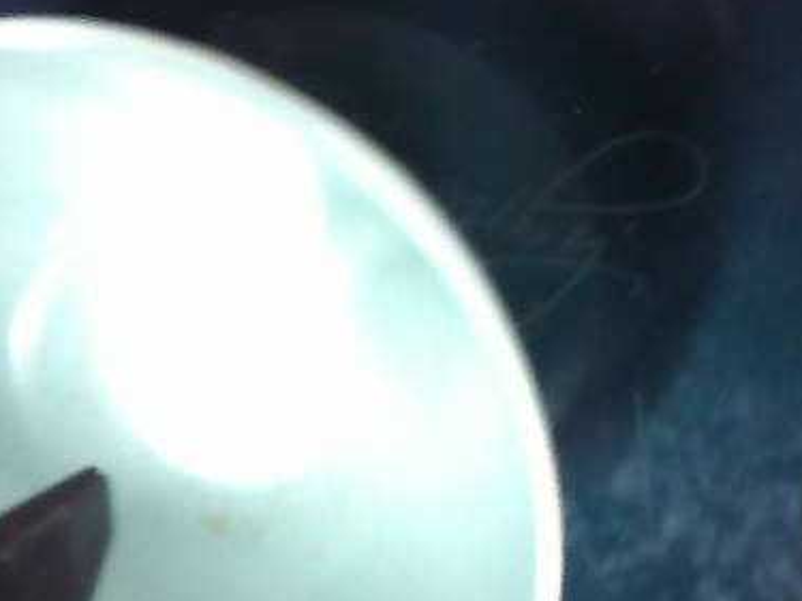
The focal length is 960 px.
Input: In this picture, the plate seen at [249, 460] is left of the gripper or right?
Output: Going by the photo, left.
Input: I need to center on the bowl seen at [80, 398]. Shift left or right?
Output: That's left.
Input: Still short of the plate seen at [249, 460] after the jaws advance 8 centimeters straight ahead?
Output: Nope.
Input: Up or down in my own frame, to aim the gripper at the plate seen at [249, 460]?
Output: Go down.
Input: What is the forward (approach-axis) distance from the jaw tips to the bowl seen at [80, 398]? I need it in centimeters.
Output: Estimated 5.1 centimeters.
